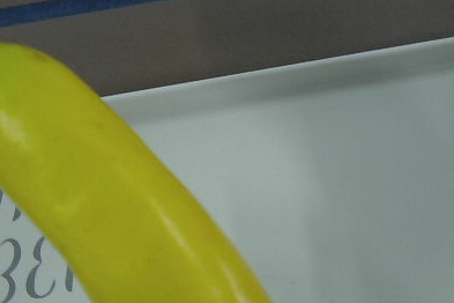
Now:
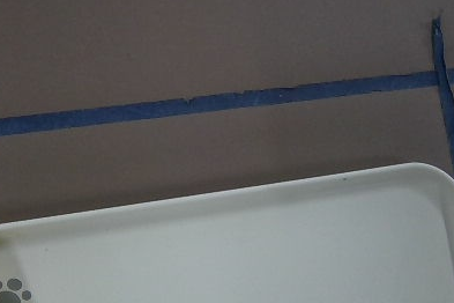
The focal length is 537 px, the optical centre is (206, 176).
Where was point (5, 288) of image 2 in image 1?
hidden
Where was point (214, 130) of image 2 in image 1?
[293, 0]
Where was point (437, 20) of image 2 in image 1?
out of view
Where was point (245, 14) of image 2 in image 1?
out of view
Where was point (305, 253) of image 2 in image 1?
[413, 141]
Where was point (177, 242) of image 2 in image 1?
[252, 129]
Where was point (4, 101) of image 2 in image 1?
out of view
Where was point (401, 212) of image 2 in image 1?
out of view
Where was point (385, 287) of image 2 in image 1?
out of view
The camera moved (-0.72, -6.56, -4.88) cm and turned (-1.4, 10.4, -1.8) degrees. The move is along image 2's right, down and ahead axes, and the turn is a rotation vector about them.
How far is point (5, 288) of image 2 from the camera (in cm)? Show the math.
Match in image 1: hidden, so can't triangulate
Estimated depth ~ 28.7 cm
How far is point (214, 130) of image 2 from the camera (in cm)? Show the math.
Match in image 1: (293, 0)
Lens distortion: small
With the camera's turn undone = (293, 0) rotated by (1.4, -10.4, 1.8) degrees = (201, -11)
Parallax in y = -11 - 130 = -141 px
Pixels from centre = -11 - 176 = -187 px
Depth = (focal length * move down - pixels from centre * move ahead) / parallax = (537 * (-6.56) - (-187) * (-4.88)) / (-141) = (-3522.72 - 912.56) / (-141) = -4435.28 / (-141) = 31.5 cm
